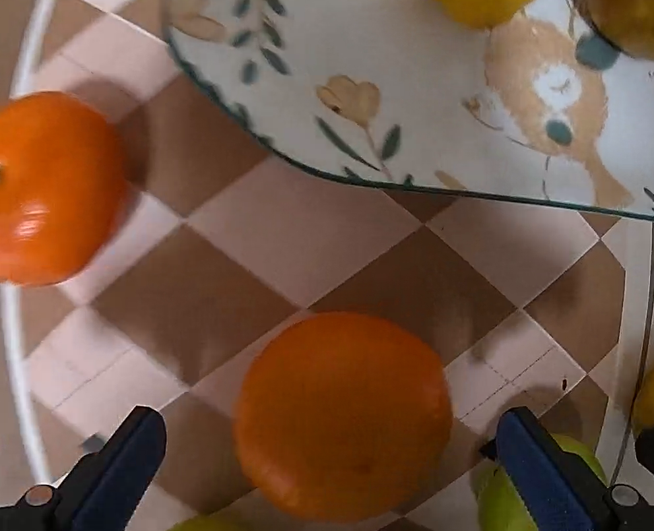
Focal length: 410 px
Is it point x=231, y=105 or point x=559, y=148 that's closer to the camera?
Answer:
point x=231, y=105
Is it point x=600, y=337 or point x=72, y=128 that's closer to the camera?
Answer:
point x=72, y=128
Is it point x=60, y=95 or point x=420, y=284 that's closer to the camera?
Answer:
point x=60, y=95
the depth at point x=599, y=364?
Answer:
149 mm
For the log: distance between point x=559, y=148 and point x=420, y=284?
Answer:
77 mm
